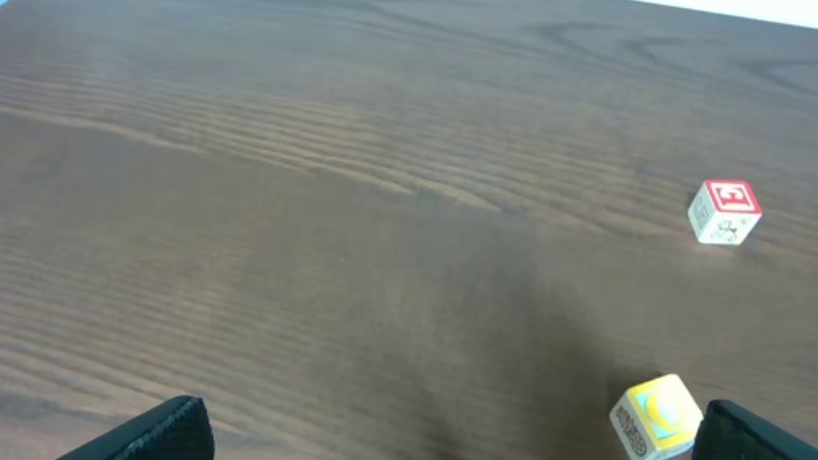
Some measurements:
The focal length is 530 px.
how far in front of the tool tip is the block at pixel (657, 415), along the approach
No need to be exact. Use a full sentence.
Depth-wise, along the approach, the block at pixel (657, 415) lies in front of the fingers by 11 centimetres.
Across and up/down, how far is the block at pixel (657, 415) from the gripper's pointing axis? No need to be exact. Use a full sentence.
In the gripper's frame, pointing the fingers straight at the block at pixel (657, 415) calls for a shift of 10 centimetres right and 11 centimetres down.
